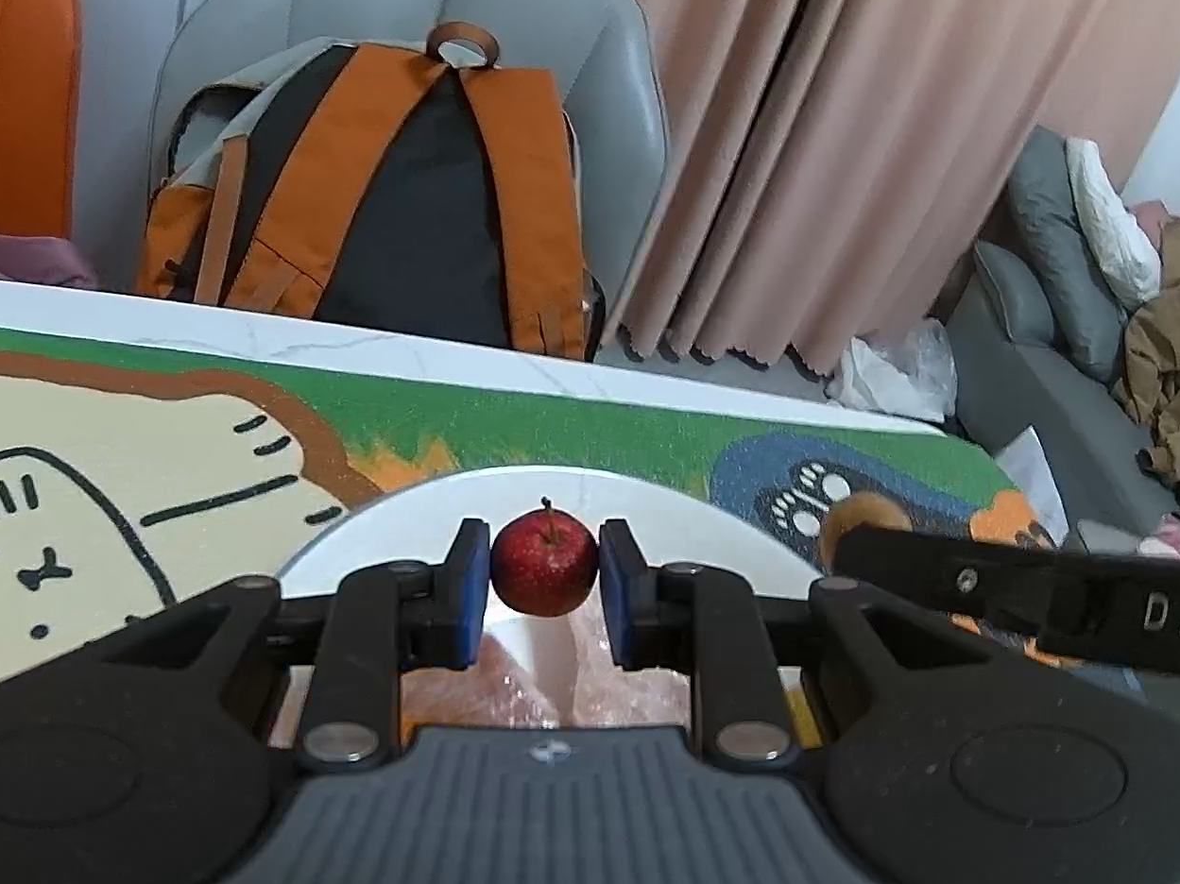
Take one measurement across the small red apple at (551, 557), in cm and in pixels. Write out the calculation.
Physical size ~ 2.2 cm
Edge pixels: (500, 599), (587, 530)
Size in pixels = sqrt((587 - 500)**2 + (599 - 530)**2) = 111 px
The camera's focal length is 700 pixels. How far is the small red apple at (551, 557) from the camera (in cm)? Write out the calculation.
Distance from the camera = focal length * physical size / size in pixels = 700 * 2.2 / 111 = 13.9 cm
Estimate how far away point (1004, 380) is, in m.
1.544
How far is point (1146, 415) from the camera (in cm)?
135.4
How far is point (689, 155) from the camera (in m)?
1.426
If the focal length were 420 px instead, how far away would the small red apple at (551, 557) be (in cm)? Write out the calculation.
Distance from the camera = focal length * physical size / size in pixels = 420 * 2.2 / 111 = 8.3 cm
